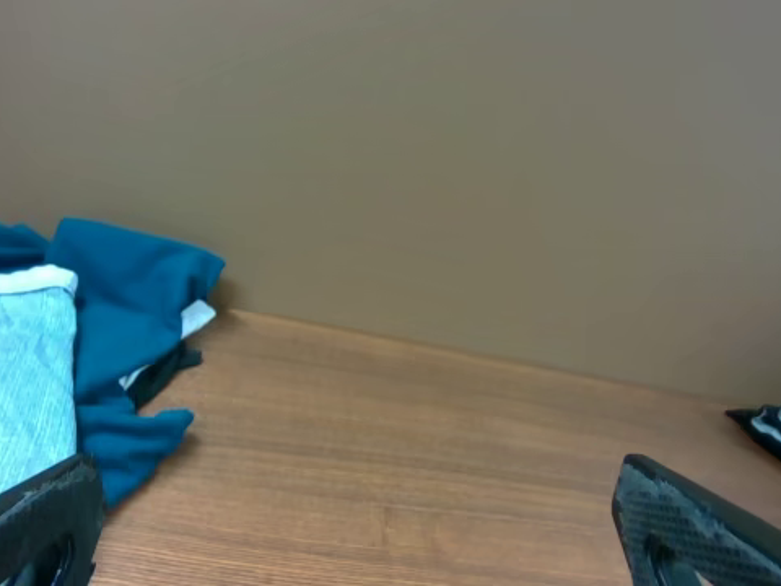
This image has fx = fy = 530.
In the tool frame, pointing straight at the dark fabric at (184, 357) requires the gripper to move down.
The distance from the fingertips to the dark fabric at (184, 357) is 43.0 centimetres.
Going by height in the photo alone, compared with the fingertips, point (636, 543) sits lower.
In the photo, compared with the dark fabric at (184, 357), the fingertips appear lower.
